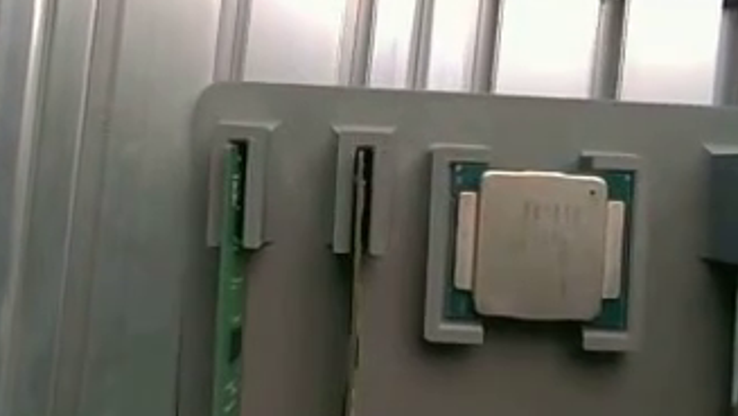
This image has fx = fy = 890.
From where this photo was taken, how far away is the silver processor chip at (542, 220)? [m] Maybe 0.261 meters.
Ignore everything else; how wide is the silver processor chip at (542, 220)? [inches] Best guess: 1.5 inches.
